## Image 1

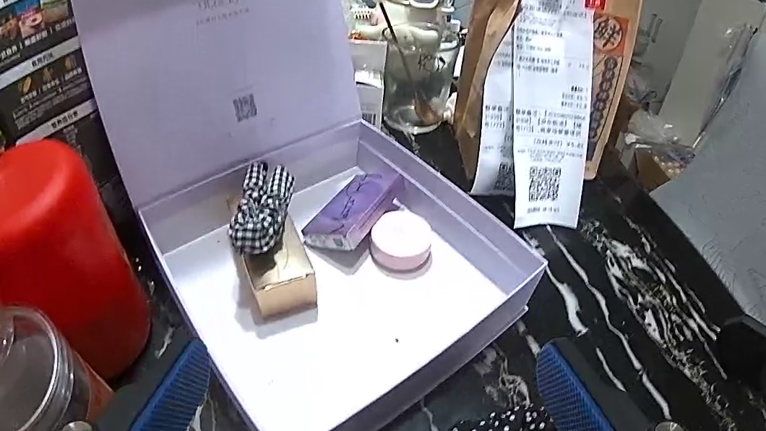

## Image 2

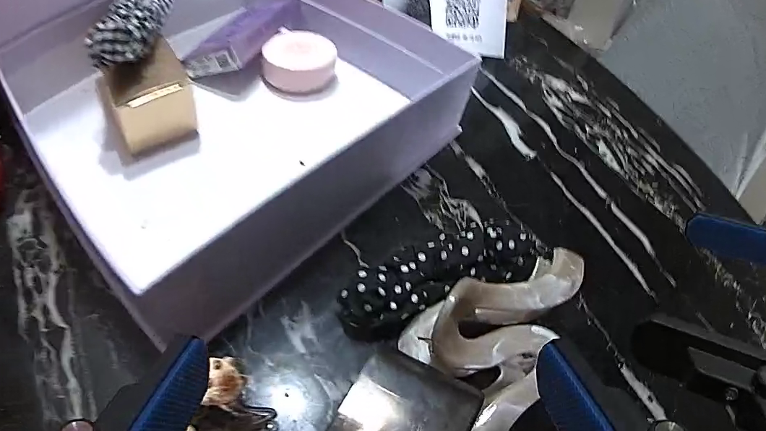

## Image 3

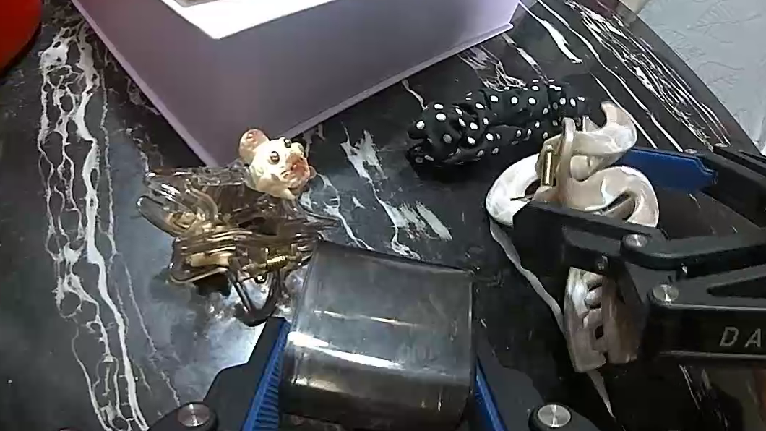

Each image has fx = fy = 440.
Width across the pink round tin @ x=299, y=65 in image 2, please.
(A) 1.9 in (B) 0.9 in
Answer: A
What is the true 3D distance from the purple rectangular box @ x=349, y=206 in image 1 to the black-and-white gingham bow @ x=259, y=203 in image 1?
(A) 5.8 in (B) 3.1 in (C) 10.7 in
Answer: B
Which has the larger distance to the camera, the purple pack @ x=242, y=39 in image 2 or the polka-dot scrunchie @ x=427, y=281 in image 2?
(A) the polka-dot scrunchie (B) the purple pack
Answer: B
